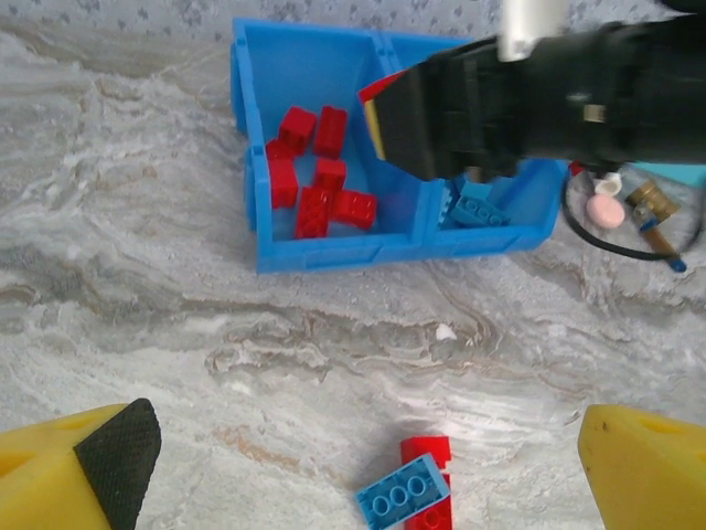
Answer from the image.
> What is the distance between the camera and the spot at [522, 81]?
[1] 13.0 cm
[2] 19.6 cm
[2] 19.6 cm
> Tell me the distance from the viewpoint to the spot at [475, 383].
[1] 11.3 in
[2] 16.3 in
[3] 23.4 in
[2] 16.3 in
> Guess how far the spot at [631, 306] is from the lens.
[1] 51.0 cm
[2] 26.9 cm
[1] 51.0 cm
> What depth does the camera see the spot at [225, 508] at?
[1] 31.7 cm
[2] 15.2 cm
[1] 31.7 cm
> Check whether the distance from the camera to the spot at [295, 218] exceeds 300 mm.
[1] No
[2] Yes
[2] Yes
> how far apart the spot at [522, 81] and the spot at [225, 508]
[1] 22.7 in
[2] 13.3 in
[2] 13.3 in
